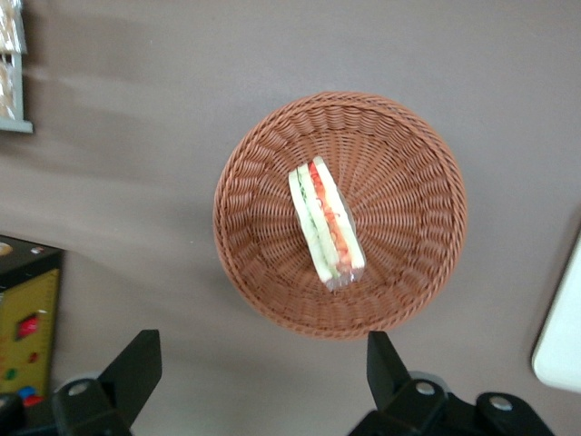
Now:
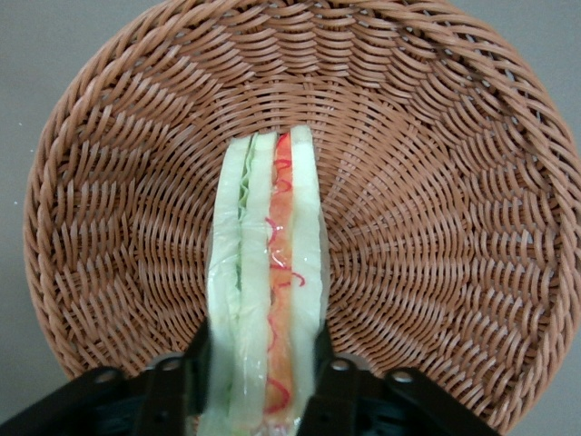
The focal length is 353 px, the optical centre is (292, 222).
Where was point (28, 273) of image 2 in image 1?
[222, 262]
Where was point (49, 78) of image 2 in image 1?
[193, 177]
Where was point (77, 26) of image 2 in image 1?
[200, 150]
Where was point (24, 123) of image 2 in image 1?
[186, 202]
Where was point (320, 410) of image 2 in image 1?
on the gripper
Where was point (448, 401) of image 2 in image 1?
on the gripper
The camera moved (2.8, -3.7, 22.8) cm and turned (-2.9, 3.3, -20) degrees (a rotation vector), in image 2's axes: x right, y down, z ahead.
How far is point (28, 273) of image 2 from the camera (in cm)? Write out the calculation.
Same point in image 1: (222, 262)
Lens distortion: small
With the camera's turn undone = (222, 262) rotated by (2.9, -3.3, 20) degrees = (195, 215)
Disparity in x = 195 - 28 = 167 px
Pixels from centre = 195 - 292 = -97 px
Depth = (focal length * move right - pixels from centre * move ahead) / disparity = (353 * 2.8 - (-97) * 22.8) / 167 = (988.4 - (-2211.6)) / 167 = 3200 / 167 = 19.2 cm
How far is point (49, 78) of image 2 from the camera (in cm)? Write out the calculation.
Same point in image 1: (193, 177)
Lens distortion: small
With the camera's turn undone = (193, 177) rotated by (2.9, -3.3, 20) degrees = (195, 122)
Disparity in x = 195 - 49 = 146 px
Pixels from centre = 195 - 292 = -97 px
Depth = (focal length * move right - pixels from centre * move ahead) / disparity = (353 * 2.8 - (-97) * 22.8) / 146 = (988.4 - (-2211.6)) / 146 = 3200 / 146 = 21.9 cm
